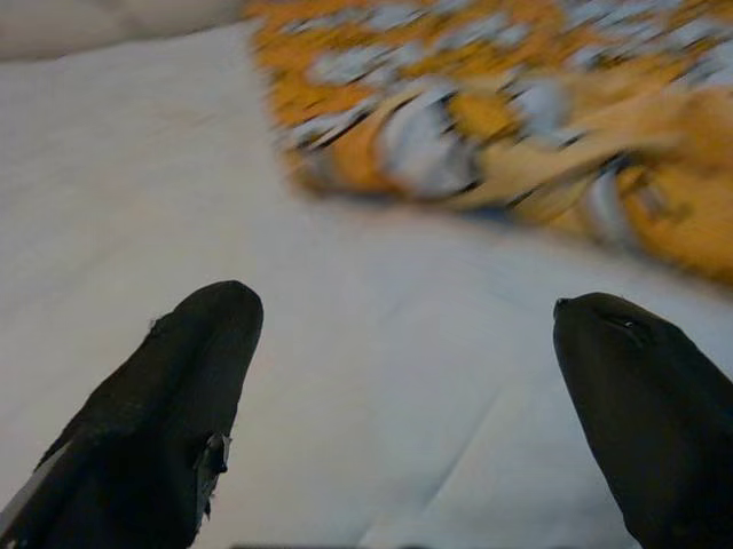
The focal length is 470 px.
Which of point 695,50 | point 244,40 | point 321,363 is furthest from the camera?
point 244,40

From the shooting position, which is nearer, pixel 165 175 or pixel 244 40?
pixel 165 175

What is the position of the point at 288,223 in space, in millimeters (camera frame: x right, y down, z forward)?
(-79, -50, 444)

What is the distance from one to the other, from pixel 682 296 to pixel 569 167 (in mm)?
126

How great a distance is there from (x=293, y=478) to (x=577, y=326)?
22.8 cm

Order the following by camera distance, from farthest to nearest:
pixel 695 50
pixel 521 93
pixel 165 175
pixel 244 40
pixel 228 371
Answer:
1. pixel 244 40
2. pixel 695 50
3. pixel 165 175
4. pixel 521 93
5. pixel 228 371

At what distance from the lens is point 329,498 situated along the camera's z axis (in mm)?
269

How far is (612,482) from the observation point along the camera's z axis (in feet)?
0.258

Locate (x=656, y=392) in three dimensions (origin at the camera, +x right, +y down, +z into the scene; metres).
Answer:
(0.042, 0.017, 0.068)

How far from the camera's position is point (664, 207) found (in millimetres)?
348

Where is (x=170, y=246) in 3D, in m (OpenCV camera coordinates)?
(-0.186, -0.028, 0.433)

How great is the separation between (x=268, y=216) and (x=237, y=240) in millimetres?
42

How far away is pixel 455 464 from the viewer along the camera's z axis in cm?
28.0

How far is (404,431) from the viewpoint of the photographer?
0.289 m

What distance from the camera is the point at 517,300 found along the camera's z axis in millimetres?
352

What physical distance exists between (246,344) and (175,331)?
20mm

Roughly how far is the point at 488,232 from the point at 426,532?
0.244 m

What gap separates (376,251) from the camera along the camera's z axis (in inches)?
15.91

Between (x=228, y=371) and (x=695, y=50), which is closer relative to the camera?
(x=228, y=371)

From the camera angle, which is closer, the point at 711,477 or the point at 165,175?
the point at 711,477

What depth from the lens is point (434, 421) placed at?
0.293 metres

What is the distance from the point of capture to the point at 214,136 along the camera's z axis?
607 mm

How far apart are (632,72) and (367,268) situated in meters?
0.514
